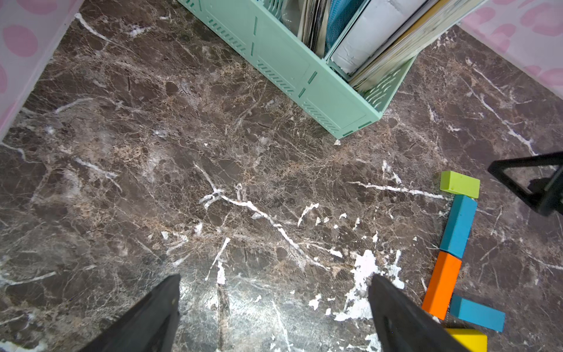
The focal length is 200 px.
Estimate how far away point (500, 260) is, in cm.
34.2
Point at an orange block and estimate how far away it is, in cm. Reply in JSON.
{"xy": [448, 264], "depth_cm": 30.2}
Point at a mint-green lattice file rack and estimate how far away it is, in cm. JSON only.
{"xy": [241, 21], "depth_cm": 22.0}
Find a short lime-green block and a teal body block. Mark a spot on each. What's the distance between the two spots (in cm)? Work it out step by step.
Short lime-green block: pixel (456, 184), depth: about 31.3 cm
Teal body block: pixel (464, 207), depth: about 30.7 cm
Difference in the image plane: about 3.4 cm
Depth difference = 31.3 - 30.7 = 0.6 cm
Total distance = sqrt(difference in the image plane^2 + depth difference^2) = sqrt(3.4^2 + 0.6^2) = 3.5 cm
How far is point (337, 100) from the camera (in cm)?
22.8
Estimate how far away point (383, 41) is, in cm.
22.7
